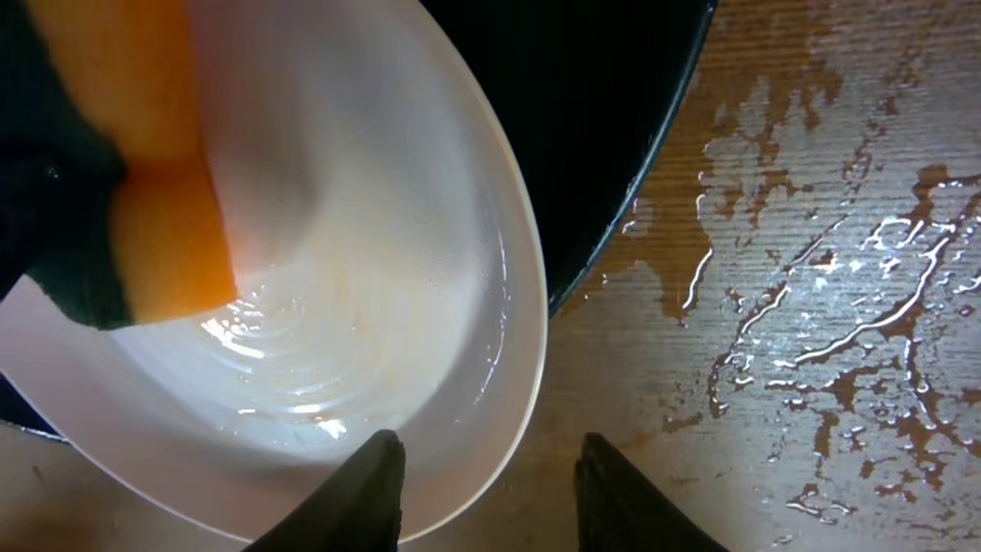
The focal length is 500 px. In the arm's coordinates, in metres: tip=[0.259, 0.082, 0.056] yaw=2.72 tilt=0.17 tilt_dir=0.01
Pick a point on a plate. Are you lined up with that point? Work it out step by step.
Plate: at (353, 83)
Going straight down, the gripper lands at: (509, 337)
Gap right in the picture ≈ -0.042 m
Gap up in the picture ≈ 0.059 m
Picture right, in the arm's axes = (cos(yaw), sin(yaw)) = (cos(2.72), sin(2.72)) = (-0.912, 0.409)
Picture up, in the arm's axes = (-sin(yaw), cos(yaw)) = (-0.409, -0.912)
Move = gap right × picture right + gap up × picture up = -0.042 × (-0.912, 0.409) + 0.059 × (-0.409, -0.912) = (0.014, -0.071) m
Goal = tip + move = (0.259, 0.082) + (0.014, -0.071) = (0.273, 0.011) m
Distance to move = √(0.014² + (-0.071)²) = 0.072 m
Lined up (within 0.02 m)? 0.072 ≥ 0.02, so no
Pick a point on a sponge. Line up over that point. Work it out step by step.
Sponge: at (131, 266)
Going straight down, the gripper lands at: (509, 337)
Gap right in the picture ≈ -0.095 m
Gap up in the picture ≈ 0.018 m
Picture right, in the arm's axes = (cos(yaw), sin(yaw)) = (cos(2.72), sin(2.72)) = (-0.912, 0.409)
Picture up, in the arm's axes = (-sin(yaw), cos(yaw)) = (-0.409, -0.912)
Move = gap right × picture right + gap up × picture up = -0.095 × (-0.912, 0.409) + 0.018 × (-0.409, -0.912) = (0.079, -0.055) m
Goal = tip + move = (0.259, 0.082) + (0.079, -0.055) = (0.338, 0.027) m
Distance to move = √(0.079² + (-0.055)²) = 0.096 m
Lined up to begin with (within 0.02 m)? 0.096 ≥ 0.02, so no
